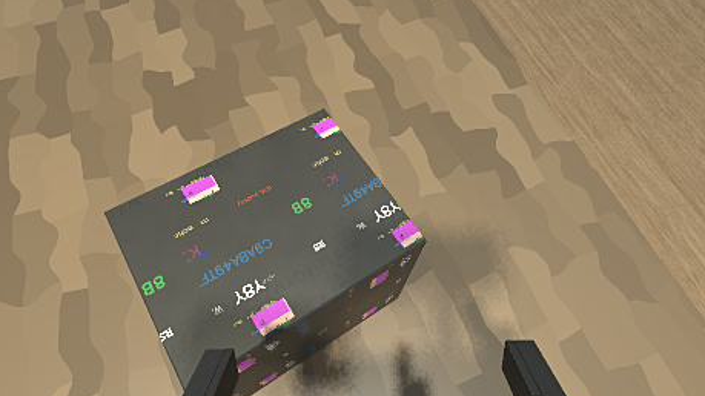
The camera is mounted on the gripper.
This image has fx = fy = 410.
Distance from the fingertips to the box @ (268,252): 8 centimeters.
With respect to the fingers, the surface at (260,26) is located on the left.
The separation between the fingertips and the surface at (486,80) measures 31 centimeters.
